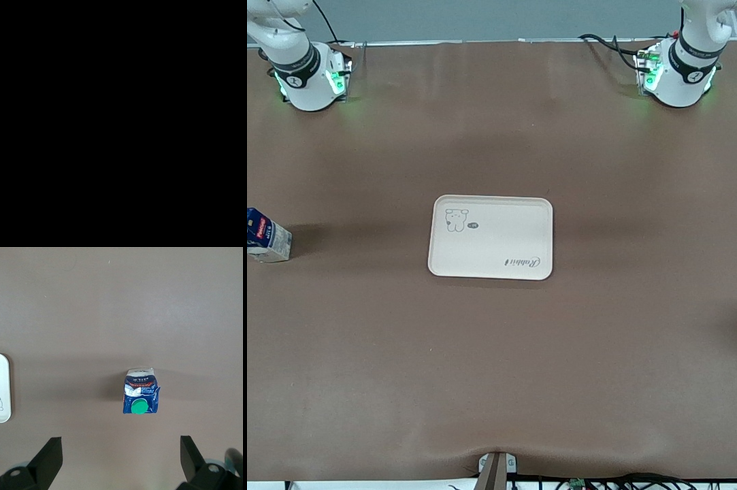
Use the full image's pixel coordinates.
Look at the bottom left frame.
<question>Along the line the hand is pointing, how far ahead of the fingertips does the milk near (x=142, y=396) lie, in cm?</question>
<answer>23.8 centimeters</answer>
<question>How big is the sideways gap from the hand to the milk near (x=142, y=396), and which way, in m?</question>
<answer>Right 0.030 meters</answer>
